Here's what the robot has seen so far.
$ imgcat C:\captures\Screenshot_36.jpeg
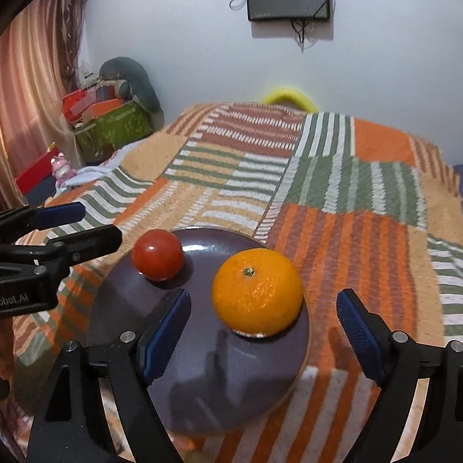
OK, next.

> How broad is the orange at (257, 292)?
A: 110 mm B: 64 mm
B
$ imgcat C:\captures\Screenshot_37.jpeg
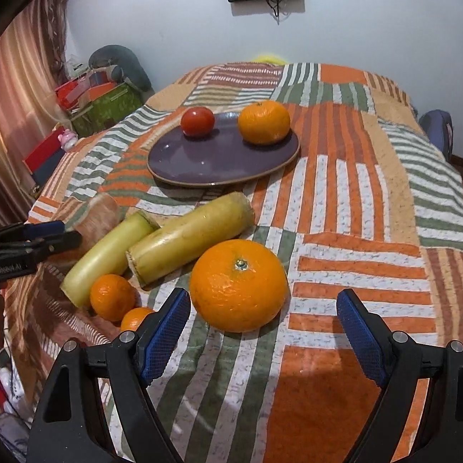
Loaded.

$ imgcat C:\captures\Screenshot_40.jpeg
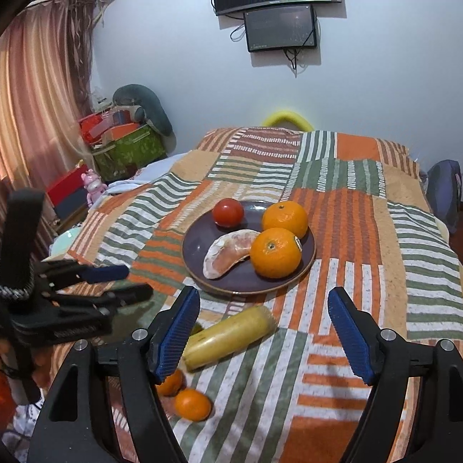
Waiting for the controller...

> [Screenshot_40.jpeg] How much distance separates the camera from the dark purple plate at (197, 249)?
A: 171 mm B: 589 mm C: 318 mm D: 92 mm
C
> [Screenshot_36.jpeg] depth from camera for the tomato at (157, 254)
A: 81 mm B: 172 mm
B
